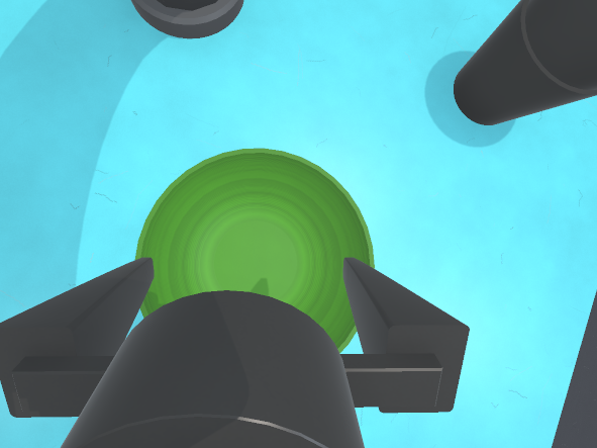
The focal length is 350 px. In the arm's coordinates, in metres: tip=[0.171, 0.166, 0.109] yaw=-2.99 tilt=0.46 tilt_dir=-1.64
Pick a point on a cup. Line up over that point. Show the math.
Cup: pixel (556, 41)
Spot straight below the gripper: (243, 260)
Gap right in the image ≈ 0.228 m
Gap up in the image ≈ 0.159 m
Image right, in the arm's axes = (cos(yaw), sin(yaw)) = (cos(-2.99), sin(-2.99)) = (-0.989, -0.151)
Image up, in the arm's axes = (-sin(yaw), cos(yaw)) = (0.151, -0.989)
Move = gap right × image right + gap up × image up = 0.228 × (-0.989, -0.151) + 0.159 × (0.151, -0.989) = (-0.201, -0.192) m
Target = tip + move = (0.171, 0.166) + (-0.201, -0.192) = (-0.030, -0.026) m
Distance to move = √((-0.201)² + (-0.192)²) = 0.278 m
Lined up before moving (within 0.02 m)? 0.278 ≥ 0.02, so no
